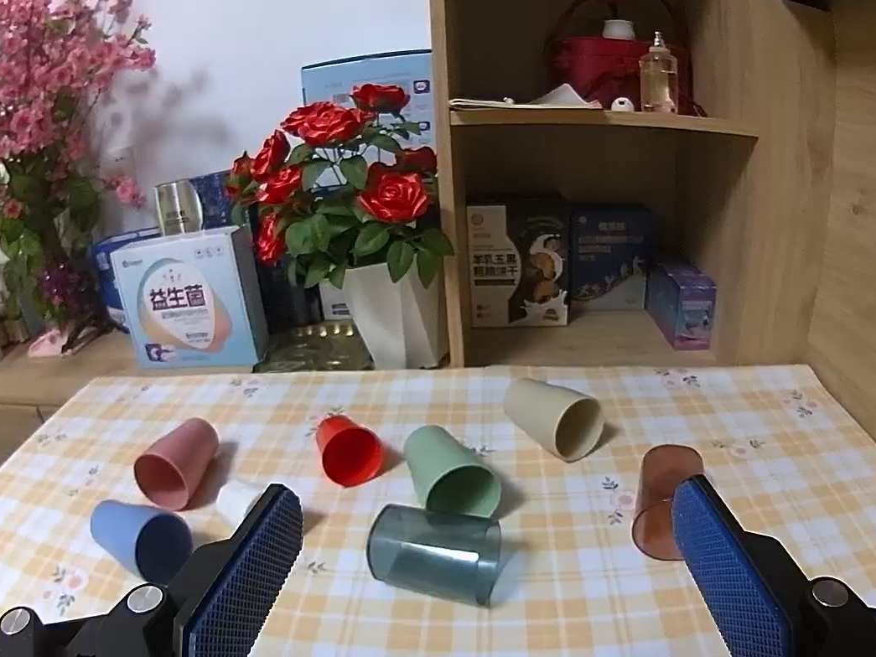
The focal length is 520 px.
which nearer the beige cup seen at <558, 417> or the flower vase seen at <400, 318>:
The beige cup
the beige cup seen at <558, 417> est. width:
6.3 cm
far object the red cup seen at <349, 451> vs the green cup seen at <447, 463>:
The red cup
the beige cup seen at <558, 417> overall length:
11.3 cm
